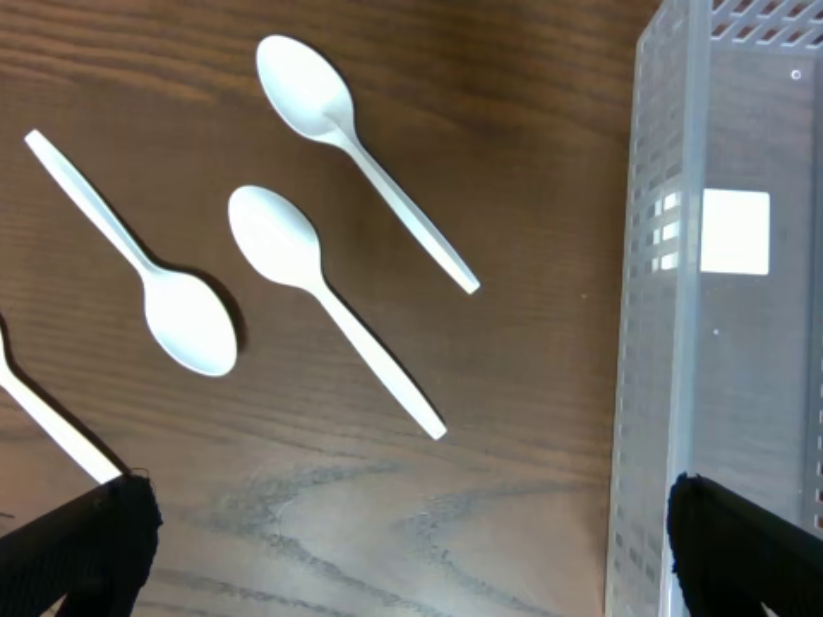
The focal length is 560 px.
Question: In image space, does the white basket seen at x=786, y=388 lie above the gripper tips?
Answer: yes

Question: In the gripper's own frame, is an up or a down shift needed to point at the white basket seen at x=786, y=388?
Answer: down

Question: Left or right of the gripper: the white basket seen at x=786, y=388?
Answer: right

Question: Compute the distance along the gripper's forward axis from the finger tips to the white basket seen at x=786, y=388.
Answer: 7.0 in

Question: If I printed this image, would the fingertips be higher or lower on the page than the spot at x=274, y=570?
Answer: higher

